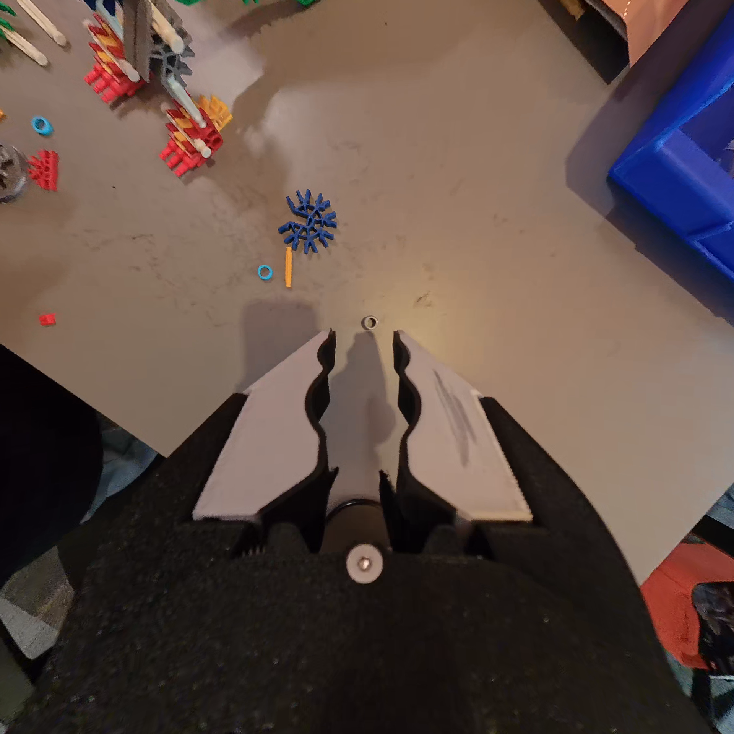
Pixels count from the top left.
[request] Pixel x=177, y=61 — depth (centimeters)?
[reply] 14.5 cm
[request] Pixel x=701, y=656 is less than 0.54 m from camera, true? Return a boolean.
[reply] False
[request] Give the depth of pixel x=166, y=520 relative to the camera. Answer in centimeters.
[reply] 6.1 cm
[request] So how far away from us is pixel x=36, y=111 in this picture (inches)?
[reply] 7.4 in
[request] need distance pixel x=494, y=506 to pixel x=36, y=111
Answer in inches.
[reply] 12.6 in
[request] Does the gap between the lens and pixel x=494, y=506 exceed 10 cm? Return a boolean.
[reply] False
